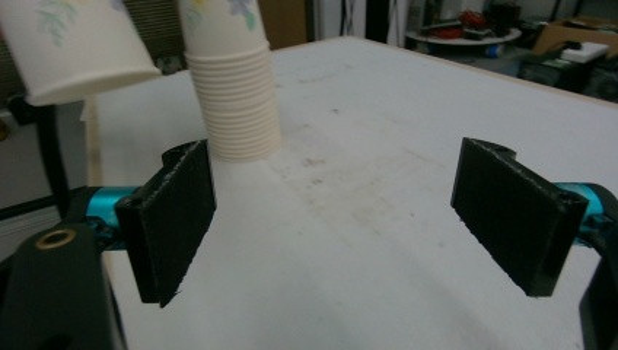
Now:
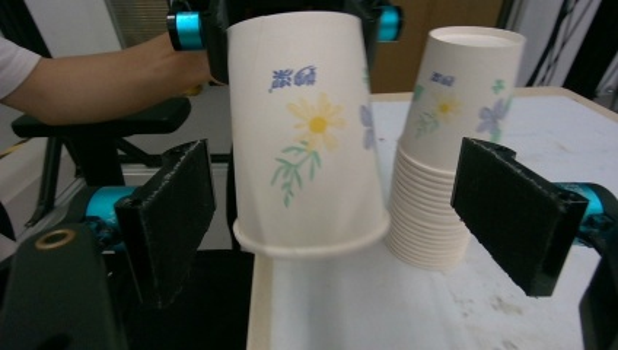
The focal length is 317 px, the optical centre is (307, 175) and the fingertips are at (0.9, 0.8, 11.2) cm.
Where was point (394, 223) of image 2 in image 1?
[209, 129]
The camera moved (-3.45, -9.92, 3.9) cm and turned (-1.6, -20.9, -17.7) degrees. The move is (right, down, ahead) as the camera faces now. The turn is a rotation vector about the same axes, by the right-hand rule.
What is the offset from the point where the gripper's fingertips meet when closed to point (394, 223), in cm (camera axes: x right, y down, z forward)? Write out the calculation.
Same point in image 1: (209, 129)
Lens distortion: small
Corrected for the turn = (209, 129) rotated by (1.6, 20.9, 17.7) degrees = (345, 112)
Shift in y = 112 - 223 = -111 px
Pixels from centre = 112 - 175 = -63 px
Depth = (focal length * move down - pixels from centre * move ahead) / shift = (317 * (-9.92) - (-63) * 3.9) / (-111) = (-3144.64 - (-245.7)) / (-111) = -2898.94 / (-111) = 26.1 cm
Right of the camera = (x - centre x) * depth / focal length = (394 - 307) * 26.1 / 317 = 7.2 cm
Down from the camera = (y - centre y) * depth / focal length = (223 - 175) * 26.1 / 317 = 4.0 cm
Offset = (right, down, depth) - fingertips = (7.2, 4.0, 26.1) - (0.9, 0.8, 11.2) = (6.3, 3.2, 14.9) cm
Would the fingertips close on that exact spot? no
